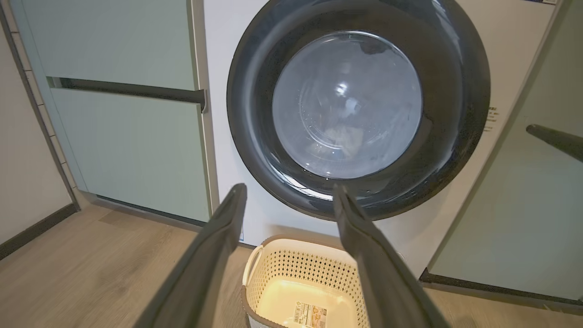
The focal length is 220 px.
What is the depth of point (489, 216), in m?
0.47
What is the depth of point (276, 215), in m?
0.62
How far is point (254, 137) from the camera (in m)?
0.50
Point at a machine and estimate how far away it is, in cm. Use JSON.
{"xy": [288, 187], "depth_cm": 53.0}
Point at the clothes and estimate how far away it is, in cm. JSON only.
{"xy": [342, 139], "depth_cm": 49.3}
